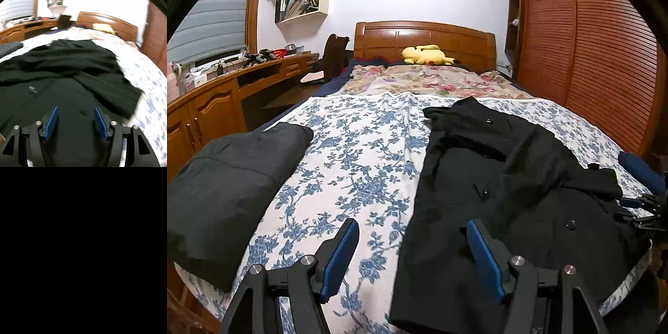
Of the spot at x=30, y=116 and the coat near x=64, y=77, the one sitting further away is the coat near x=64, y=77.
In camera coordinates, the spot at x=71, y=97 has a depth of 152 mm.
The distance from the camera to the spot at x=118, y=28 is 1295 mm.
The camera is separated from the spot at x=137, y=71 by 309 mm.
Measured from the camera, the farther of the spot at x=105, y=22 and the spot at x=87, y=45 is the spot at x=105, y=22.
